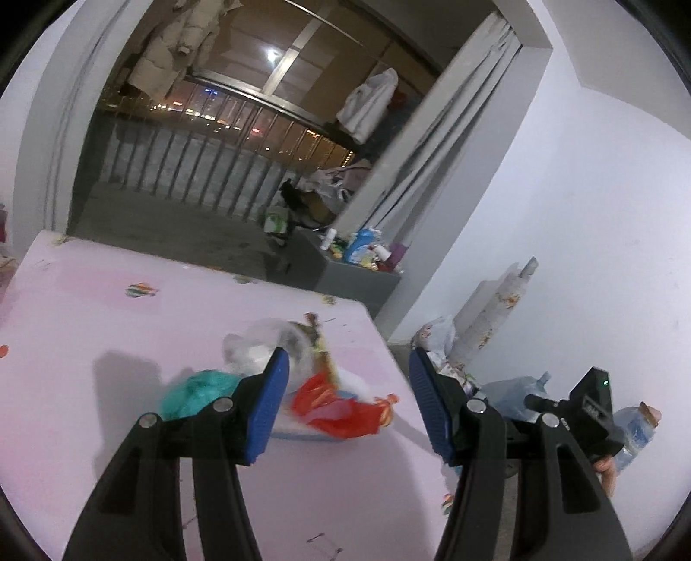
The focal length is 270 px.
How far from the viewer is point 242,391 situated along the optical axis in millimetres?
80

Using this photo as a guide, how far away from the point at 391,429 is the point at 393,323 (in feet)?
3.91

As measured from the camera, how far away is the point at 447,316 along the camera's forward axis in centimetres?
162.5

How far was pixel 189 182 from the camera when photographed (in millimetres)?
1778

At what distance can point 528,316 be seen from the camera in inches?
52.00

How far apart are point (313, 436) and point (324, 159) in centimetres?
228.3

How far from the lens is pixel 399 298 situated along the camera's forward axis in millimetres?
1516

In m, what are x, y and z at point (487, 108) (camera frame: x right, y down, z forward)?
(0.835, -1.055, 1.147)

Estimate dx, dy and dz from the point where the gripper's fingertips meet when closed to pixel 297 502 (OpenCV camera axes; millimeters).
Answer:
(-50, 182, 67)

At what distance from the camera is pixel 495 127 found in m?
1.12

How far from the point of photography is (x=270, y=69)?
1554 millimetres

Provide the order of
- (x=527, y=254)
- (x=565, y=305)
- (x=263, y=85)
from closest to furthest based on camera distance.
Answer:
(x=565, y=305) → (x=527, y=254) → (x=263, y=85)

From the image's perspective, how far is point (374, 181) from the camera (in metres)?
1.31

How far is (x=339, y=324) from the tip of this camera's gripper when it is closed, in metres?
0.41

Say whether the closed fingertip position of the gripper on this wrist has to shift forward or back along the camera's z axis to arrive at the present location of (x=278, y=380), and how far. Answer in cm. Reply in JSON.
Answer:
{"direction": "back", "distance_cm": 3.7}

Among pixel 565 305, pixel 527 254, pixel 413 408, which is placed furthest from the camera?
pixel 527 254

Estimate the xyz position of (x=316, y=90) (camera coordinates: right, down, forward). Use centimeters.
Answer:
(-26.8, -169.0, 181.9)

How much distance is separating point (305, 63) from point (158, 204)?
1.67 metres

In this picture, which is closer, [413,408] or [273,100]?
[413,408]

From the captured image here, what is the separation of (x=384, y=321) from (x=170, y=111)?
222.3 centimetres

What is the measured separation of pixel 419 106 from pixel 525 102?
2.119 feet

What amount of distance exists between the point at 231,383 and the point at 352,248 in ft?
3.18

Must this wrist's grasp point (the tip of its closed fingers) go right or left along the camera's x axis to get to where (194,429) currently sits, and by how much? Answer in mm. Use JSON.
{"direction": "left", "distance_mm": 43}

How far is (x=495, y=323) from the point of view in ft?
4.71

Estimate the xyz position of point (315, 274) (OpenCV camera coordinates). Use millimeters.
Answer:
(-137, -49, 1131)

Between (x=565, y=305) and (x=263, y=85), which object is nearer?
(x=565, y=305)

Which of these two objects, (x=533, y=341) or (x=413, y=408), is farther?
(x=533, y=341)
